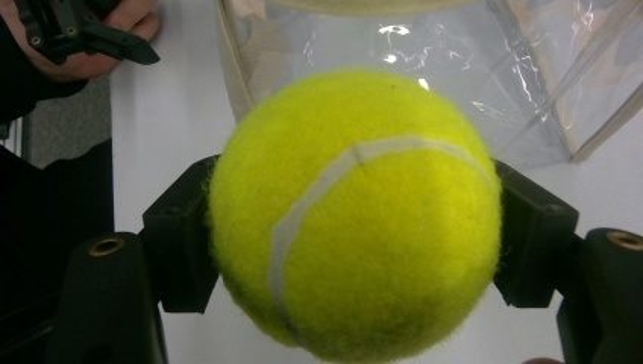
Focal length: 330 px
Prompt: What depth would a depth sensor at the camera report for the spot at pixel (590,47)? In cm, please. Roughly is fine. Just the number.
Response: 29

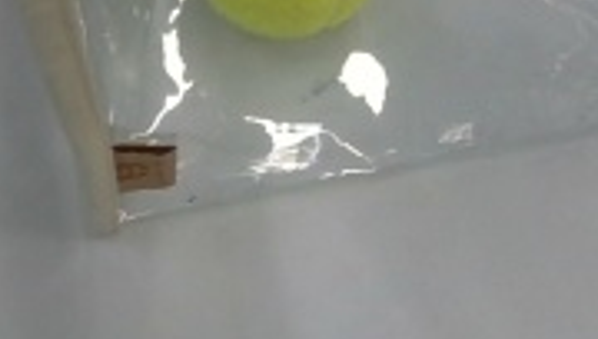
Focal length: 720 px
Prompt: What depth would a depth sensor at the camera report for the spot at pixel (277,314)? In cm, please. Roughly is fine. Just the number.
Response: 24

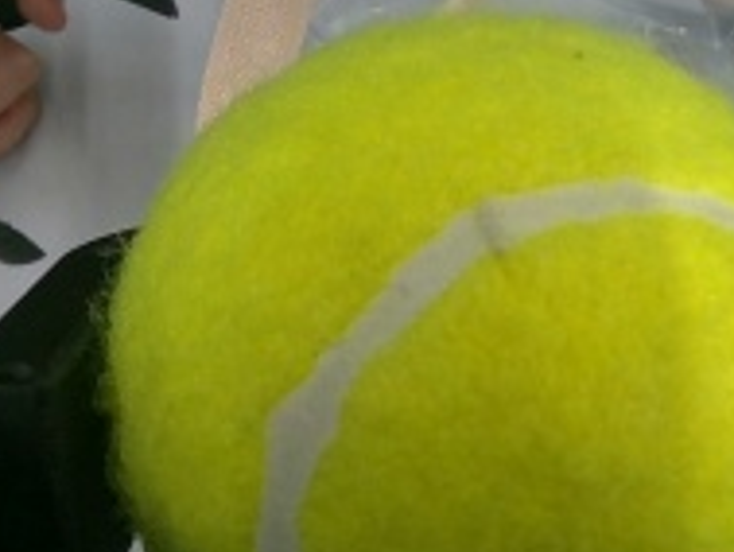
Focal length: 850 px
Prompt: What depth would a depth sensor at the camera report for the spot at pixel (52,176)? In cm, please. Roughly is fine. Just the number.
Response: 38

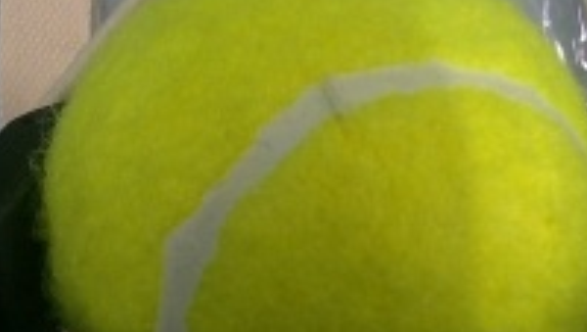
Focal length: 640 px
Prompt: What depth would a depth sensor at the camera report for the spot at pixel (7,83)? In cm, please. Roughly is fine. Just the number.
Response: 15

